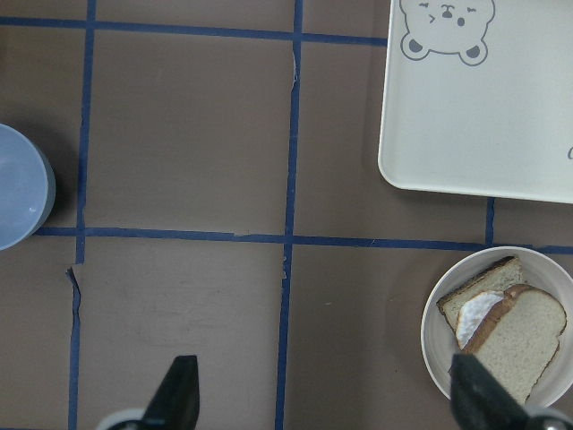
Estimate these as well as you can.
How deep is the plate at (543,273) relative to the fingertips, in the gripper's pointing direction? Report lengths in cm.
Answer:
Roughly 32.6 cm.
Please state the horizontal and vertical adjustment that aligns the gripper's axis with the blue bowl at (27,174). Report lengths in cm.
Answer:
Shift 30.8 cm to the left and 7.0 cm up.
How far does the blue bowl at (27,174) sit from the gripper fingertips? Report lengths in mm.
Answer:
444 mm, roughly.
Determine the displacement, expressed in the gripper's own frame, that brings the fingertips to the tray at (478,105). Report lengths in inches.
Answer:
The fingertips will meet the tray at (478,105) after a gripper-frame move of 8.3 in to the right, 5.9 in up and 13.9 in forward.
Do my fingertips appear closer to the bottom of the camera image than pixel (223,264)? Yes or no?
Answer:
Yes.
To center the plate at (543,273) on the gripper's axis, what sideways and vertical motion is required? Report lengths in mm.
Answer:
The in-plane displacement from the gripper axis to the plate at (543,273) amounts to 285 mm to the right and 46 mm down.
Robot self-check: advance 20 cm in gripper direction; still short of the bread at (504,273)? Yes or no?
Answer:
Yes.
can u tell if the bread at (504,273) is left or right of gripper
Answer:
Going by the photo, right.
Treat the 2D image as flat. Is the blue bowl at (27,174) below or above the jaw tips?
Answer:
In the 2D image, the blue bowl at (27,174) is above the jaw tips.
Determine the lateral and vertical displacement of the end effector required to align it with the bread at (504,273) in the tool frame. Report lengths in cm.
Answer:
To center the bread at (504,273) on the tool axis, the gripper moves 23.4 cm to the right and 4.4 cm down.
